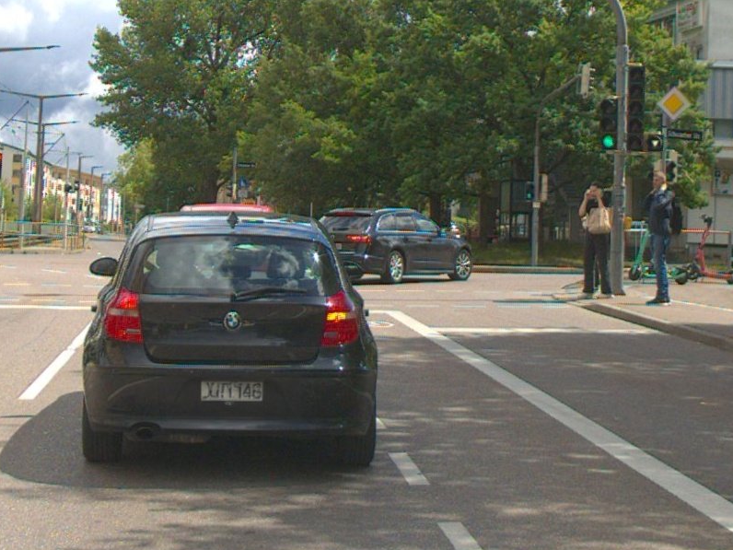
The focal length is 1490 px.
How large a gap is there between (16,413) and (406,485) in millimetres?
3440

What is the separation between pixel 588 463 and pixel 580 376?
4476 mm

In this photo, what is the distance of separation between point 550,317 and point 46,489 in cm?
1315

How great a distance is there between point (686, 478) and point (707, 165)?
47.0 meters

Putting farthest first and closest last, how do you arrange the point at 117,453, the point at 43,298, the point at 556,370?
the point at 43,298
the point at 556,370
the point at 117,453

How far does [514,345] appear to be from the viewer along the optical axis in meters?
16.4

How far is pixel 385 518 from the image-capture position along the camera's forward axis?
7.38 meters

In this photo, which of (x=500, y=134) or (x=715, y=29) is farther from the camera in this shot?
(x=715, y=29)

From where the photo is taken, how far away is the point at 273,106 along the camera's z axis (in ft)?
224

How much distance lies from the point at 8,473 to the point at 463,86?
157 feet

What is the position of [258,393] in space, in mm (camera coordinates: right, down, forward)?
(-577, 597, 7918)

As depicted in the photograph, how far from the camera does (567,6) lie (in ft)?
173

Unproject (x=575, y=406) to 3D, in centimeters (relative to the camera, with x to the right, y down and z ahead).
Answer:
(158, 95, 1160)

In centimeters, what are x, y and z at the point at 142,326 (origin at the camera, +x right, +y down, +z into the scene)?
(-120, 26, 794)

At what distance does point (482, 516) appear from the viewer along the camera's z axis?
24.5 ft

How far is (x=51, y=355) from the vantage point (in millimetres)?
14371

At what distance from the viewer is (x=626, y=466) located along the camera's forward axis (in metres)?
9.11

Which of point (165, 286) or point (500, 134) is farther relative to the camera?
point (500, 134)

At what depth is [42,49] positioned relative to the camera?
76329 mm

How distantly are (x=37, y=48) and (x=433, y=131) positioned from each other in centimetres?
2514

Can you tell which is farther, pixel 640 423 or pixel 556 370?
pixel 556 370

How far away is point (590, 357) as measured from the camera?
15.3 meters

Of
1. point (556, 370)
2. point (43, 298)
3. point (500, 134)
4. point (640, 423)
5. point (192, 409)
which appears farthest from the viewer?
point (500, 134)
